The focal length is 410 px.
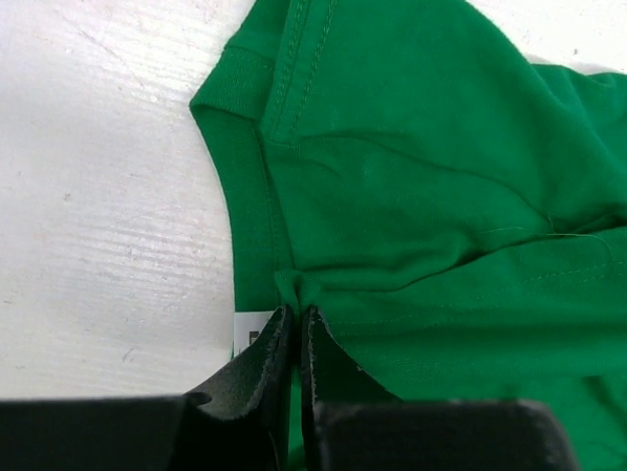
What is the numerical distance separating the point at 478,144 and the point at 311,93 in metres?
0.058

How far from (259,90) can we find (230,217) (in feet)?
0.152

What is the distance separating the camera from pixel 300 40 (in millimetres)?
116

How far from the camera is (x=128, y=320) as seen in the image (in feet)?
0.521

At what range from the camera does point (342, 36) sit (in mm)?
117

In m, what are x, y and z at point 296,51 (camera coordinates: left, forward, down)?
(0.005, 0.118, -0.052)

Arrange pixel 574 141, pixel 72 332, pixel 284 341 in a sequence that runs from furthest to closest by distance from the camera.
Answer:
pixel 72 332 > pixel 574 141 > pixel 284 341

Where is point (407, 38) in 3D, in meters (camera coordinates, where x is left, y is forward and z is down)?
(-0.028, 0.120, -0.058)

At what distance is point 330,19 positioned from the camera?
0.114 meters

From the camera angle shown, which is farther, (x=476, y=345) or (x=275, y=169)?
(x=476, y=345)

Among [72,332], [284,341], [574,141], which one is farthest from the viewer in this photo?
[72,332]

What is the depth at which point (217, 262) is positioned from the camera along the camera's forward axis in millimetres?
157

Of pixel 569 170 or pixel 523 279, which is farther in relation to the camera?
pixel 523 279

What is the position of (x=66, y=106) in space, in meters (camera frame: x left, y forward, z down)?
(0.084, 0.141, -0.044)

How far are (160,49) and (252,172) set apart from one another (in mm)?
51

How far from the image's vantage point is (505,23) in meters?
0.149

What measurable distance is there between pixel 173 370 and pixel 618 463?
0.724 feet

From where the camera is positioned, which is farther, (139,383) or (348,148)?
(139,383)

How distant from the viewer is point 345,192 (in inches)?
5.68

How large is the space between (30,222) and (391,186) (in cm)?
12.9

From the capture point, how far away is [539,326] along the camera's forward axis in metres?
0.169

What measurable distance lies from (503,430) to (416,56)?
115 millimetres

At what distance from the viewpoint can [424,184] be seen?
14.3 centimetres
